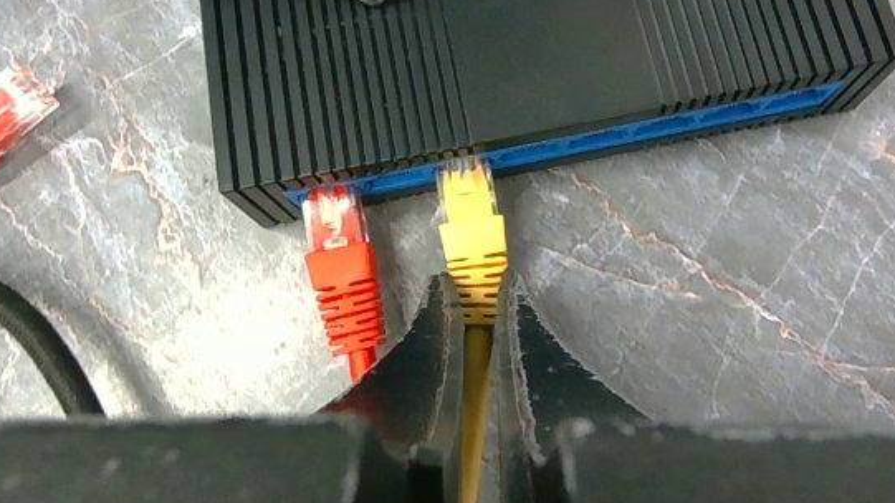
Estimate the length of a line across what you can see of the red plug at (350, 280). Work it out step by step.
Actual size ≈ 1.3 cm
Edges: (315, 290), (376, 274)
Size in the image = √((376 − 315)² + (290 − 274)²) = 63 px
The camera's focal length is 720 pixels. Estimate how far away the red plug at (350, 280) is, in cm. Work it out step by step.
Depth = focal length × actual size / size in the image = 720 × 1.3 / 63 = 14.9 cm
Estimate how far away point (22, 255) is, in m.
0.17
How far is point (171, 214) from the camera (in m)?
0.17
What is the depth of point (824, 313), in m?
0.15
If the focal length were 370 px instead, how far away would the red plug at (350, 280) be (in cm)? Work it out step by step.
Depth = focal length × actual size / size in the image = 370 × 1.3 / 63 = 7.6 cm
